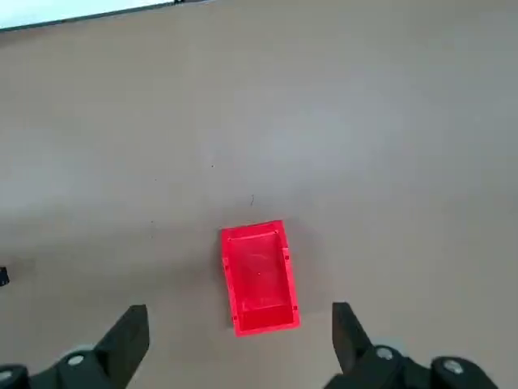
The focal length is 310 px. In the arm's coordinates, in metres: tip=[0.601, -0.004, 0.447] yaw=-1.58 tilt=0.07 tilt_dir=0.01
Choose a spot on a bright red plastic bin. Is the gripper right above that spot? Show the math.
Bright red plastic bin: pixel (259, 278)
Going straight down, the gripper lands at: (256, 215)
Error right in the image: about 0.004 m
Error up in the image: about -0.118 m
Image right, in the arm's axes = (cos(yaw), sin(yaw)) = (cos(-1.58), sin(-1.58)) = (-0.009, -1.000)
Image up, in the arm's axes = (-sin(yaw), cos(yaw)) = (1.000, -0.009)
Move = error right * image right + error up * image up = 0.004 * (-0.009, -1.000) + (-0.118) * (1.000, -0.009) = (-0.118, -0.003) m
Goal = tip + move = (0.601, -0.004) + (-0.118, -0.003) = (0.483, -0.007) m
Distance to move = sqrt((-0.118)^2 + (-0.003)^2) = 0.118 m
Lined up (within 0.02 m)? 0.118 >= 0.02, so no
